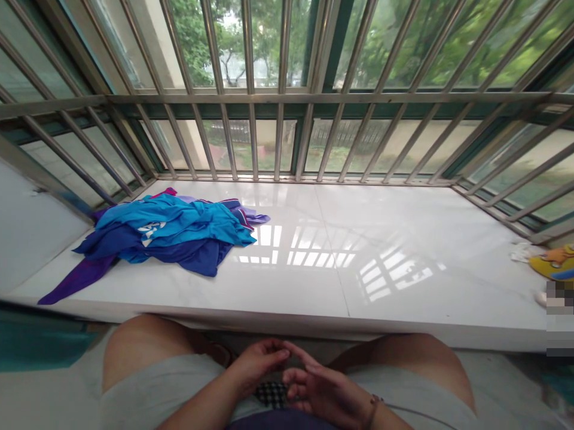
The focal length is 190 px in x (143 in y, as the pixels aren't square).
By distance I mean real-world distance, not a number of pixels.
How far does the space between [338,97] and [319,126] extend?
0.189 metres

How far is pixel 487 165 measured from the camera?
35.92 inches

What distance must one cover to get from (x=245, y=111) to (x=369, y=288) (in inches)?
77.70

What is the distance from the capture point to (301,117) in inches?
27.71

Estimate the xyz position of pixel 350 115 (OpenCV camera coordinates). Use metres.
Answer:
(0.217, -0.461, 0.658)

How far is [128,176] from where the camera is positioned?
0.723m

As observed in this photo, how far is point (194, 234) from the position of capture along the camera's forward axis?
1.693 feet

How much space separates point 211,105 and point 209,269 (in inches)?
28.42

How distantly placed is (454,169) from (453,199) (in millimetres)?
186

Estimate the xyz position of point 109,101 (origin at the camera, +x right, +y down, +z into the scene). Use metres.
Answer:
(-0.598, -0.508, 0.537)

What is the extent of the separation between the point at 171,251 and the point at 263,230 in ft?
2.745

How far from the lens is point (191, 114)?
2.086 feet

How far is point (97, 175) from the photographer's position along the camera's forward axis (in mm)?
1352

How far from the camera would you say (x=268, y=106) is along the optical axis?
2.061 ft

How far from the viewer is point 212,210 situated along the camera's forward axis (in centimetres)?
56.9

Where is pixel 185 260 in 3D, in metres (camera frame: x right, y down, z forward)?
(-0.287, 0.171, 0.503)

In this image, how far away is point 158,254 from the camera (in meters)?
0.486
